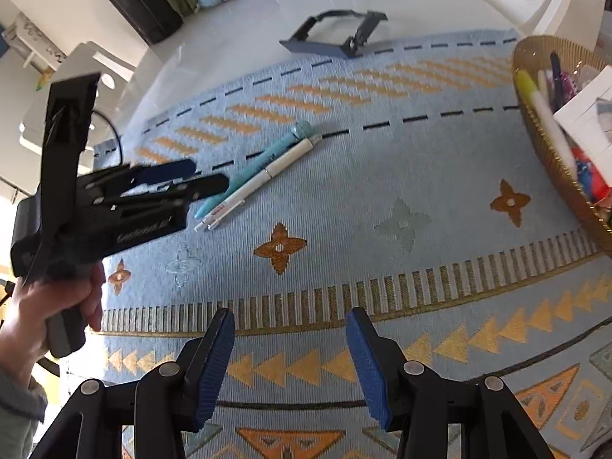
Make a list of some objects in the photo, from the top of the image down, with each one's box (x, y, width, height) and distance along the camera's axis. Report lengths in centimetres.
white chair: [19, 41, 117, 133], 45.6 cm
teal pen: [196, 121, 117, 98], 24.8 cm
white pen: [195, 136, 126, 96], 25.5 cm

